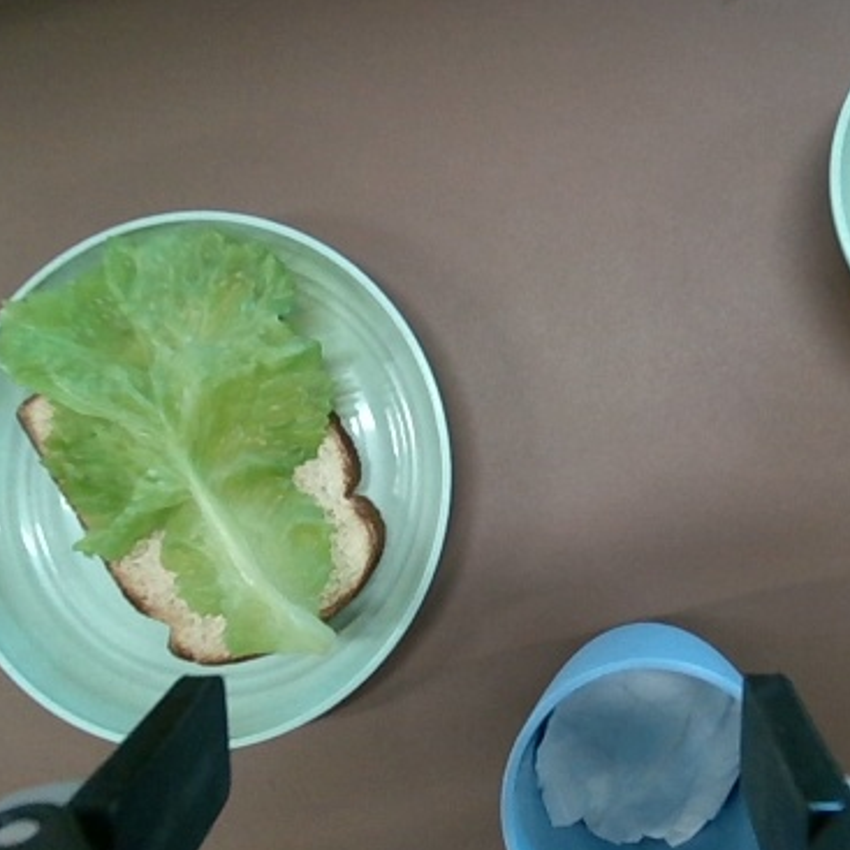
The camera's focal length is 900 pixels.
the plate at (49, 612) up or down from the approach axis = down
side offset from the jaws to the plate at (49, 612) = 17.9 cm left
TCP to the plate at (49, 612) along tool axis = 17.4 cm
